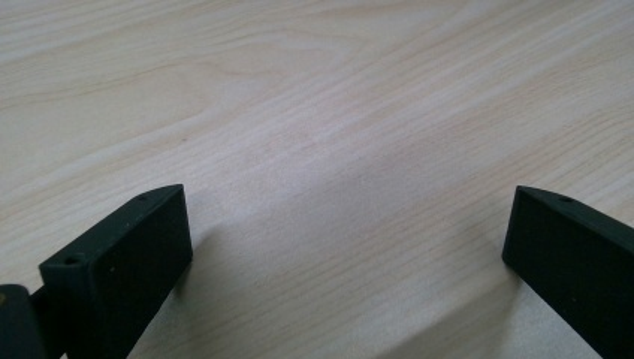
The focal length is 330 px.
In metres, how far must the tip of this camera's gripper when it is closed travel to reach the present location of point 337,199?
0.026

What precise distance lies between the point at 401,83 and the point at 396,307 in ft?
0.362

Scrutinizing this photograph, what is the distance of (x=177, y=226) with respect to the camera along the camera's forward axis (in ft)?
0.294

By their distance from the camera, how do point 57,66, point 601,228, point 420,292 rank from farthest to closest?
point 57,66
point 420,292
point 601,228

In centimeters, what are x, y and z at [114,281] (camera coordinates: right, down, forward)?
(-4.1, 2.0, 6.5)

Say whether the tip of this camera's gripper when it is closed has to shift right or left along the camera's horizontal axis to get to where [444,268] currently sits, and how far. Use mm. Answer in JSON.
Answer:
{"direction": "right", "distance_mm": 40}

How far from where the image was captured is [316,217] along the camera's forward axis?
136 mm

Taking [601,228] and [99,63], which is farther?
[99,63]

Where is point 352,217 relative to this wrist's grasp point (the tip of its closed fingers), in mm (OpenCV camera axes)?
(5, 8, 22)

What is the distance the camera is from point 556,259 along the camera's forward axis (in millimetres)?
80

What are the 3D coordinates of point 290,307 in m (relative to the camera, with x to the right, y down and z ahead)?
(-0.010, 0.047, 0.120)

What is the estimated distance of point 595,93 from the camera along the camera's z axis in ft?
0.540

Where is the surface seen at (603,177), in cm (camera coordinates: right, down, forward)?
(12.8, -0.1, 14.3)

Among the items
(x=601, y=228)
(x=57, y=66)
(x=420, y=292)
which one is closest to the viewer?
(x=601, y=228)

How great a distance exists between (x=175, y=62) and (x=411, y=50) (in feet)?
0.426

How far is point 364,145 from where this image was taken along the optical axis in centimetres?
15.2

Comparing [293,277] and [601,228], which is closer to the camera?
[601,228]

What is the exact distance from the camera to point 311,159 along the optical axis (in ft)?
0.485

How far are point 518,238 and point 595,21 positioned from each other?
0.178 m

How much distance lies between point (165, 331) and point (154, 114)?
0.328 feet

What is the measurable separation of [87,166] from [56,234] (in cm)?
3.1

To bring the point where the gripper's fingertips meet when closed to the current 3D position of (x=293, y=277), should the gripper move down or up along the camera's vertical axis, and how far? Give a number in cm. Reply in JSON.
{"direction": "down", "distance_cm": 3.0}

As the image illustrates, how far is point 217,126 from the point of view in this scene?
0.156m

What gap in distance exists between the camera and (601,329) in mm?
70

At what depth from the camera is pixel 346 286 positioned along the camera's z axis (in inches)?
4.87

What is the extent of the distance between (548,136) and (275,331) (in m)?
0.150

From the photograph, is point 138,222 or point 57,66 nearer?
point 138,222
